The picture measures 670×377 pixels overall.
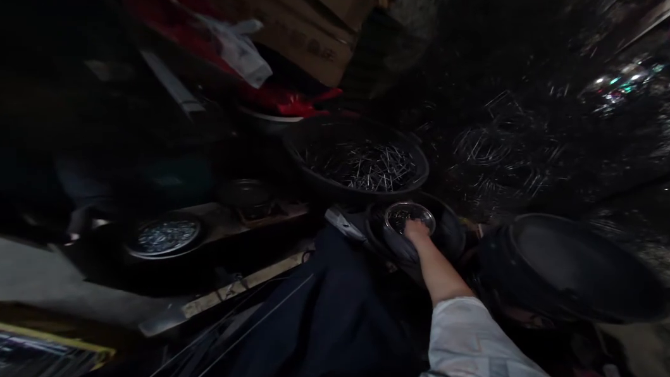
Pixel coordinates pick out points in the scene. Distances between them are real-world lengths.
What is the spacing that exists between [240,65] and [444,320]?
2.629 ft

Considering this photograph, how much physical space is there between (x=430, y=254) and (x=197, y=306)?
0.805m

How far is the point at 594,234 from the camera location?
46.4 cm

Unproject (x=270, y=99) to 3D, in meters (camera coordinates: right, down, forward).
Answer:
(-0.193, -0.374, 0.753)

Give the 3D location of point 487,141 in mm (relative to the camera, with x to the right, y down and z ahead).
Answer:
(821, -347, 949)

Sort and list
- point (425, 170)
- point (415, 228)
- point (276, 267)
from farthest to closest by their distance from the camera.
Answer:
point (276, 267) → point (425, 170) → point (415, 228)

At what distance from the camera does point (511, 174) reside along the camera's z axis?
0.901 m

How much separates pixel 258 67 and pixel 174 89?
1.036 feet

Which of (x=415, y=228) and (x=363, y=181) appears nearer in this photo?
(x=415, y=228)

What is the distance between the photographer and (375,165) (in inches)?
26.47

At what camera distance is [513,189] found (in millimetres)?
845

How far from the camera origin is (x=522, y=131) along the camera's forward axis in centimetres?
98.3

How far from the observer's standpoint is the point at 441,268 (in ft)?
1.199

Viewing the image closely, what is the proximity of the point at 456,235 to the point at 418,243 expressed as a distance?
1.039 ft

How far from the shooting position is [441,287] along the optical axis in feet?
1.077

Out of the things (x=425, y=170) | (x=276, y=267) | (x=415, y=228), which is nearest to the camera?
(x=415, y=228)

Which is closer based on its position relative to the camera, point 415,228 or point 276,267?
point 415,228

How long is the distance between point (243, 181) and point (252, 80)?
1.393ft

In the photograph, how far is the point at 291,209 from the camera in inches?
35.08

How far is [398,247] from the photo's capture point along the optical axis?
0.638m

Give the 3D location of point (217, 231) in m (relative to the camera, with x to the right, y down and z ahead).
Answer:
(-0.391, 0.203, 0.791)

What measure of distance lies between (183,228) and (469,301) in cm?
85.4

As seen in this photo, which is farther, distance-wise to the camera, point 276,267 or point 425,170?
point 276,267
